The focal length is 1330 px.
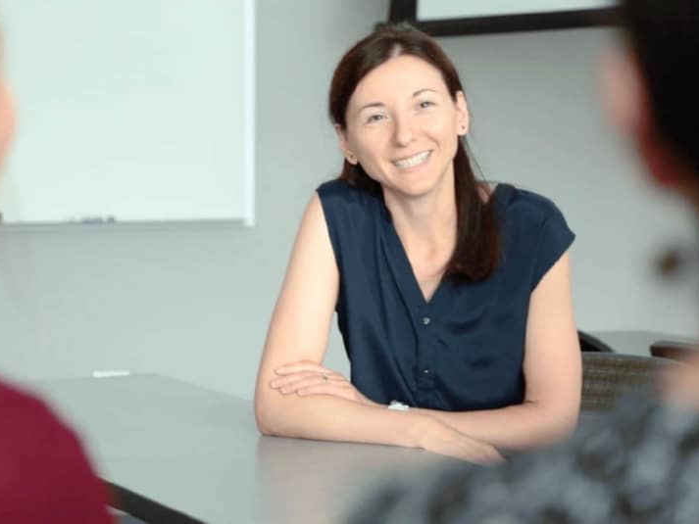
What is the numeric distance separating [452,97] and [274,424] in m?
0.82

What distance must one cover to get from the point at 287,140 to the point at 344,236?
223 cm

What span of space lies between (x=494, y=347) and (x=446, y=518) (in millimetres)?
2012

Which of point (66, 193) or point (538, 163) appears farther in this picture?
point (538, 163)

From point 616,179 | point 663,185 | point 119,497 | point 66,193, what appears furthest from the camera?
point 616,179

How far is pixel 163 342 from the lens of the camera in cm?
474

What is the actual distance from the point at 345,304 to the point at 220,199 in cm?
202

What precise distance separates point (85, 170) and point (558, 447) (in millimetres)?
3843

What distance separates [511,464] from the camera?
0.70 metres

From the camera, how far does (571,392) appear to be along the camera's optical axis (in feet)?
8.52

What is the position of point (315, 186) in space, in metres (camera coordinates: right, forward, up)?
(-0.13, 4.96, 0.28)

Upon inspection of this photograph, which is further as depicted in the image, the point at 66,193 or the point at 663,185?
the point at 66,193

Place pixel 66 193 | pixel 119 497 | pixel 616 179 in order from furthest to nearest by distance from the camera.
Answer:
pixel 616 179
pixel 66 193
pixel 119 497

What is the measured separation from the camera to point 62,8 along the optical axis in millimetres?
4232

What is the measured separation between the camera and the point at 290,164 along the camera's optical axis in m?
4.94

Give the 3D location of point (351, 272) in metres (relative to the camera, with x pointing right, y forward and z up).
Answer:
(0.00, 2.73, -0.02)

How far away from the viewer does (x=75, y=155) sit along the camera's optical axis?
14.3 feet

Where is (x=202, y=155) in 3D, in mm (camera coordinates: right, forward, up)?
(-512, 4625, 372)

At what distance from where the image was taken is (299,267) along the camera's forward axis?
267cm

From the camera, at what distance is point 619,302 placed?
5.31 meters

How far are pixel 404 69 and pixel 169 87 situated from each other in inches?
77.2

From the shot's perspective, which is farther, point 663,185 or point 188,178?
point 188,178

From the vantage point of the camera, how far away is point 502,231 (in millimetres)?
2744
